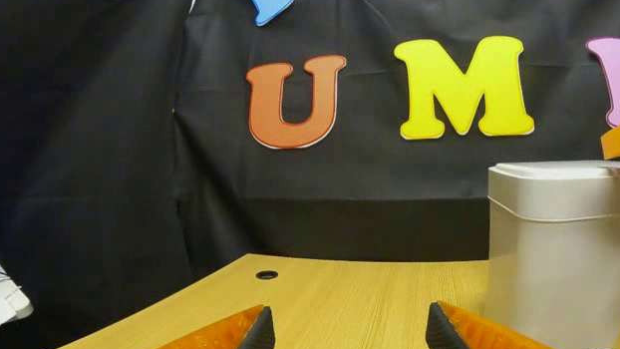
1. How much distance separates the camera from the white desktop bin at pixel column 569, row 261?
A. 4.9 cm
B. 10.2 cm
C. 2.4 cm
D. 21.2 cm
D
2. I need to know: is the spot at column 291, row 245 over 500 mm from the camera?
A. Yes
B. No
A
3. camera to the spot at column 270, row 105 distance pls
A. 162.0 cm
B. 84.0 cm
B
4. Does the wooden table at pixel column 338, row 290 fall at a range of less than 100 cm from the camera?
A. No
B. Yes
B
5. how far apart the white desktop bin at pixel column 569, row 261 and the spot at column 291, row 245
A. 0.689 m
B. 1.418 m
A
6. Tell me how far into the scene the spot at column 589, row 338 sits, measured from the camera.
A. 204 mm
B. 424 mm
A
